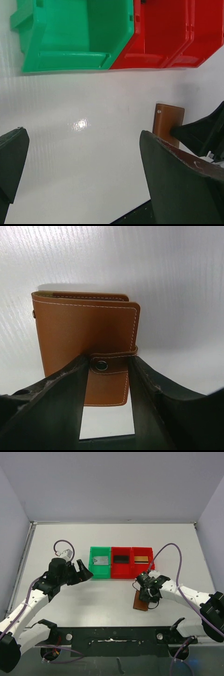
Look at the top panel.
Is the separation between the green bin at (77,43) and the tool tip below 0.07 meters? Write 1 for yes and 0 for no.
0

